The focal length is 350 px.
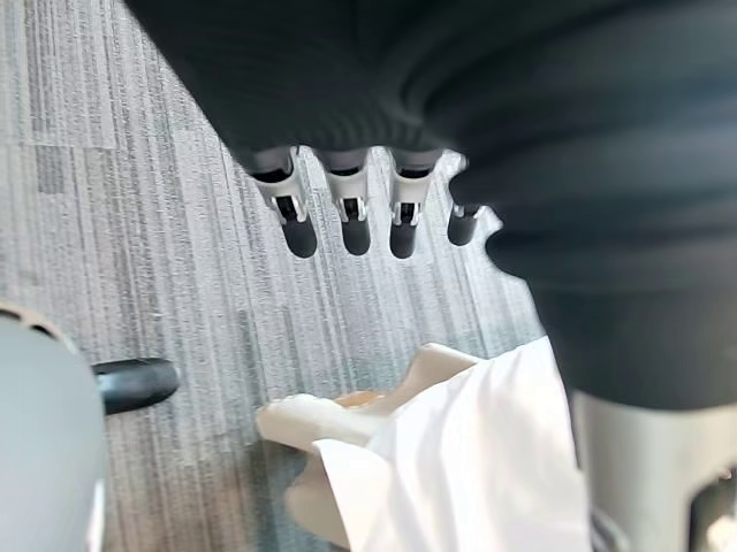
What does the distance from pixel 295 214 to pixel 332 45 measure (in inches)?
3.81

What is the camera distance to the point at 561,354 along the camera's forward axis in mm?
63

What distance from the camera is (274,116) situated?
0.075 m

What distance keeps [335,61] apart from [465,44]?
0.075 ft

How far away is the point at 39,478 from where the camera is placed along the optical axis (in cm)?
10.9

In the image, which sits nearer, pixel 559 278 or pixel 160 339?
pixel 559 278

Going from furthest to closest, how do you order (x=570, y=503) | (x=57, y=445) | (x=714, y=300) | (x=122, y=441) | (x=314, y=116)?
(x=122, y=441)
(x=570, y=503)
(x=57, y=445)
(x=314, y=116)
(x=714, y=300)

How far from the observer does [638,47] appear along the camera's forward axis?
0.039 metres

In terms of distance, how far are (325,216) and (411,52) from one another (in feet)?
1.713

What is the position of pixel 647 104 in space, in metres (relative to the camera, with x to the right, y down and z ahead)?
(0.032, -0.022, 0.041)

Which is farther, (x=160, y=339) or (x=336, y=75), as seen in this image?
(x=160, y=339)

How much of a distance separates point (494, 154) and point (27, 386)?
0.544ft

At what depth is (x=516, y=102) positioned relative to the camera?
0.047 m

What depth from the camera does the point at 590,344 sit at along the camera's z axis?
2.22 inches

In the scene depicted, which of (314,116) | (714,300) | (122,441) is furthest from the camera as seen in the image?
(122,441)

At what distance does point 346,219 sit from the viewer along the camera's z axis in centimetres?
16.8

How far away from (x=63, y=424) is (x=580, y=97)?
0.175 meters

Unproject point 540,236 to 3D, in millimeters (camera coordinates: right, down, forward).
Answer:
(26, -8, 56)

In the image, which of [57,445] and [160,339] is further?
[160,339]

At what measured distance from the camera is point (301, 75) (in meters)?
0.063

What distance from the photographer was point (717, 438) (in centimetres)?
5.1

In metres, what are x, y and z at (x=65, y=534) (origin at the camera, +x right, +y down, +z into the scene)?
(-0.102, 0.081, 0.112)

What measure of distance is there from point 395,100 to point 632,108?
0.038 metres
